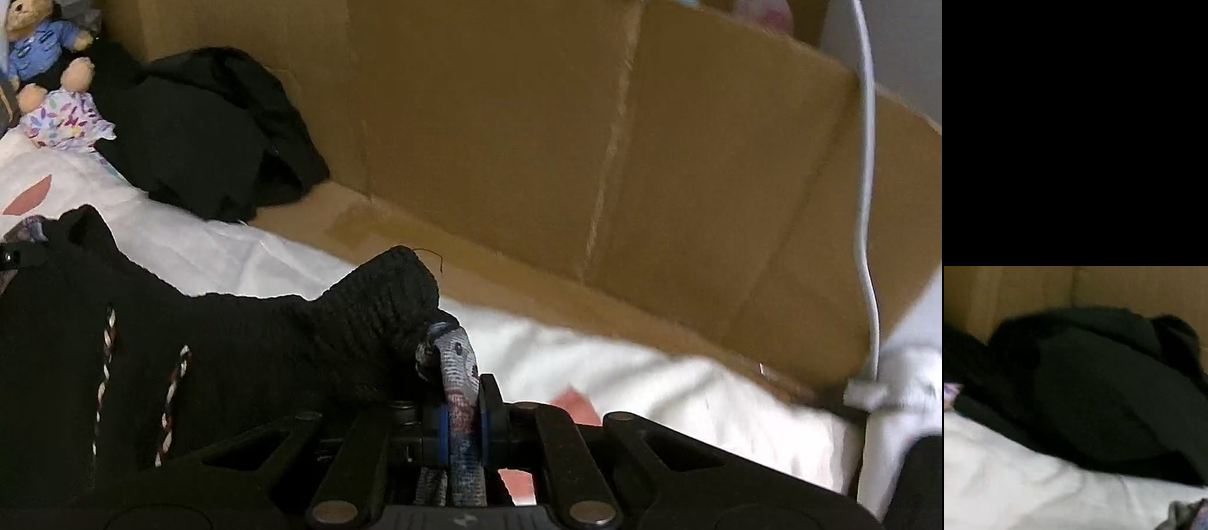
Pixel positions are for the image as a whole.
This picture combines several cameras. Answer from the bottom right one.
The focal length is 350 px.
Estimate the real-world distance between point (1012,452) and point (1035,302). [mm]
210 mm.
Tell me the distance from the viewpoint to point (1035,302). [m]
0.422 m.
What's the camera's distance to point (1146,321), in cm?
33.1 cm.
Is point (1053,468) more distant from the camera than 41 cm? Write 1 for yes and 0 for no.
0
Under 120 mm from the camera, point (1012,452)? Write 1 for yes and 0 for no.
0
